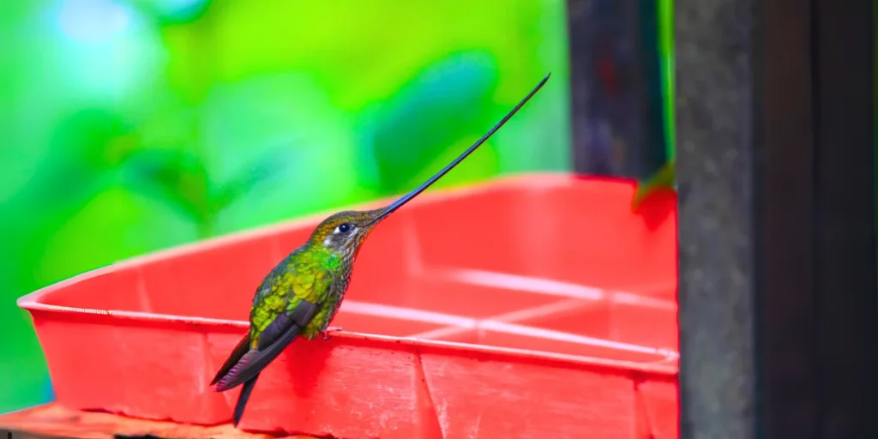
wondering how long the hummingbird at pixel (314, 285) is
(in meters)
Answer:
I make the hummingbird at pixel (314, 285) about 0.180 meters.
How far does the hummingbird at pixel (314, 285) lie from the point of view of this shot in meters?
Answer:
The hummingbird at pixel (314, 285) sits about 0.693 meters away.
